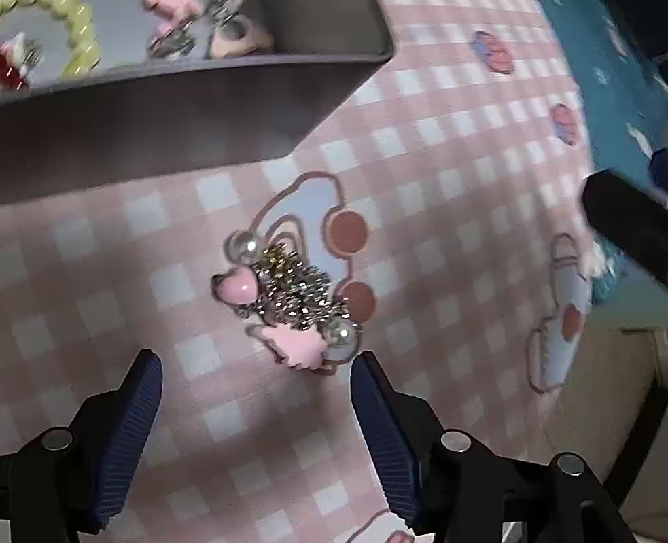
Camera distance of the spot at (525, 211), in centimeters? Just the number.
19.4
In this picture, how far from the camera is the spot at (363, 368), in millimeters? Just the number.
113
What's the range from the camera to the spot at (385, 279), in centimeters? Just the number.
15.5
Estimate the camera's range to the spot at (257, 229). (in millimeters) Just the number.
134
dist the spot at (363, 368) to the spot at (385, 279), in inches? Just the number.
2.0
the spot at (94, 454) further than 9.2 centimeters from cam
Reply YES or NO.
NO.
